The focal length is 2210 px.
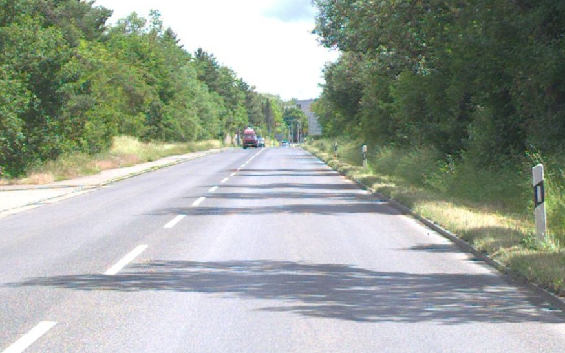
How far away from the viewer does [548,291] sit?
21326 millimetres

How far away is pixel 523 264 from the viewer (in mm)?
23946

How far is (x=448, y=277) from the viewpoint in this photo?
2344 cm

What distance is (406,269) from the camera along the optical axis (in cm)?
2489

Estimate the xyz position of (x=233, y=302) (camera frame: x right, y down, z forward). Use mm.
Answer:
(-433, 1113, 19620)

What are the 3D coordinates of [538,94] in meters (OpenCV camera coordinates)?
(5.19, -1.65, 44.84)

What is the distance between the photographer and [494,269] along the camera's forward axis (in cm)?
2473

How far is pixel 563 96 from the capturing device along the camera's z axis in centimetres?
4375

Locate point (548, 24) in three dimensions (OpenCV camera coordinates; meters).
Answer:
(5.08, -2.89, 42.18)

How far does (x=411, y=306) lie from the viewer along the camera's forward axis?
63.6 ft

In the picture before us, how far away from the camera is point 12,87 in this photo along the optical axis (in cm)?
7488

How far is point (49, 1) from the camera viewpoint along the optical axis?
76.9 meters
